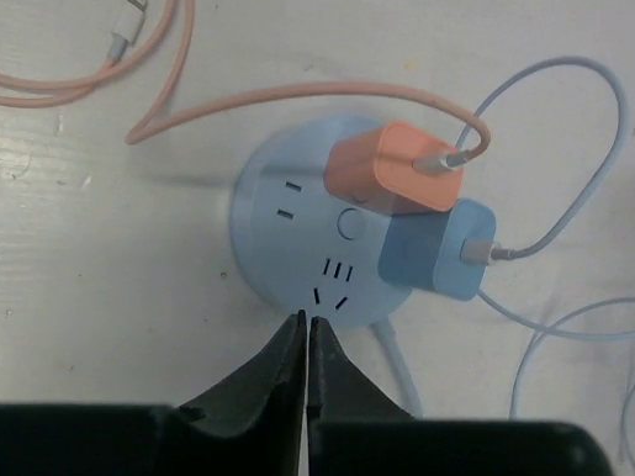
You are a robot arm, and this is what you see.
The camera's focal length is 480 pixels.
Once the picture is rotated 180 degrees, which would have the larger top-origin y pixel value, the orange plug or the round blue power strip? Answer: the orange plug
If the photo is rotated 90 degrees clockwise, which ends up farther left: the orange plug or the round blue power strip? Answer: the round blue power strip
